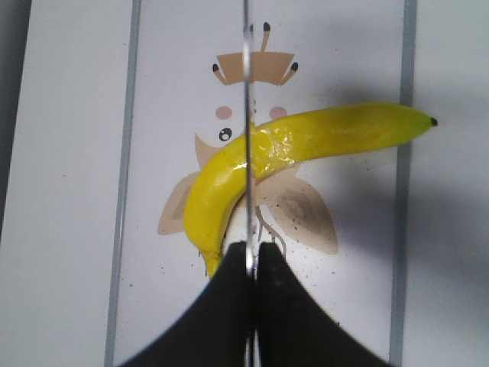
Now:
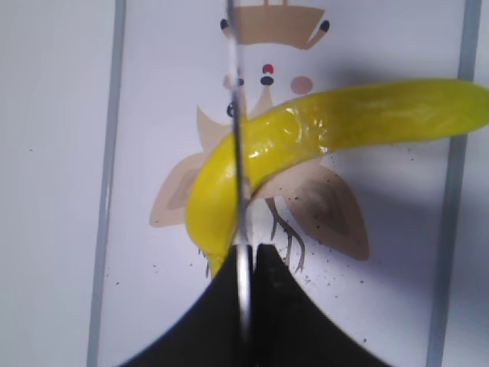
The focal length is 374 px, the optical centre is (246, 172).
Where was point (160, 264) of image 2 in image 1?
[166, 266]
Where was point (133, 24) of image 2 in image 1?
[143, 72]
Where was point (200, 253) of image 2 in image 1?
[200, 255]
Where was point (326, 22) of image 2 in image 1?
[295, 63]
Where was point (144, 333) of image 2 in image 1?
[153, 328]
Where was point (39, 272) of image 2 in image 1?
[65, 279]
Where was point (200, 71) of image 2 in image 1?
[197, 106]
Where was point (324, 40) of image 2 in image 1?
[294, 78]
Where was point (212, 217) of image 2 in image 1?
[206, 220]
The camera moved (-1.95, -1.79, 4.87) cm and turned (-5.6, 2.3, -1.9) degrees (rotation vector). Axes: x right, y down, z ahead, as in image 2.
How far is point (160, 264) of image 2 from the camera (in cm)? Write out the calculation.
In image 1: (166, 266)
Lens distortion: small
Without the rotation = (166, 266) rotated by (5.6, -2.3, 1.9) degrees = (149, 226)
Shift in y = 226 - 264 = -38 px
Pixels from centre = 226 - 172 = 54 px
Depth = (focal length * move down - pixels from centre * move ahead) / shift = (374 * (-1.79) - 54 * 4.87) / (-38) = (-669.46 - 262.98) / (-38) = -932.44 / (-38) = 24.5 cm
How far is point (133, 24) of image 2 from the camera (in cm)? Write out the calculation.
In image 1: (143, 72)
Lens distortion: small
Without the rotation = (143, 72) rotated by (5.6, -2.3, 1.9) degrees = (127, 26)
Shift in x = 127 - 133 = -6 px, too small to triangulate
Estimated depth ≈ 24.7 cm
